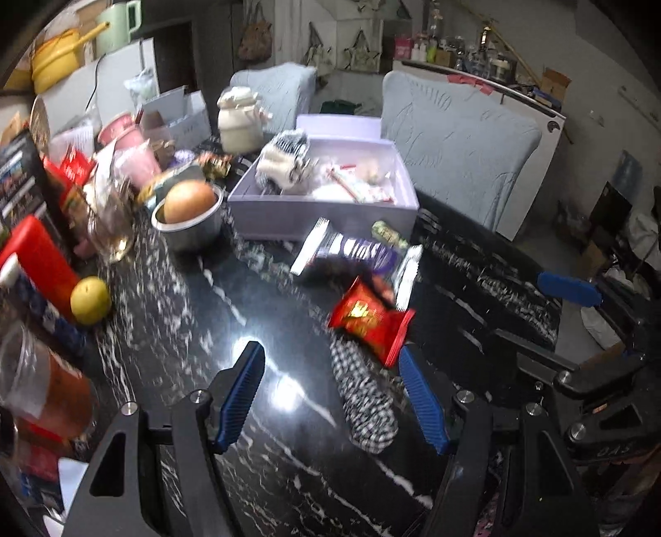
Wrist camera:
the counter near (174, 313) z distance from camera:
0.232 meters.
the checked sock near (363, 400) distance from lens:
0.164 meters.
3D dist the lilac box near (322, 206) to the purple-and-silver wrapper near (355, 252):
0.076 meters.
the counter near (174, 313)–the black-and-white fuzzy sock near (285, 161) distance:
0.241 meters.
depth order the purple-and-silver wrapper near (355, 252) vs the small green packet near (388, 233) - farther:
The small green packet.
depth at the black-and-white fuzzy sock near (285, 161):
0.319 meters.
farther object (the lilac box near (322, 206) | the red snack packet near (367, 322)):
The lilac box.
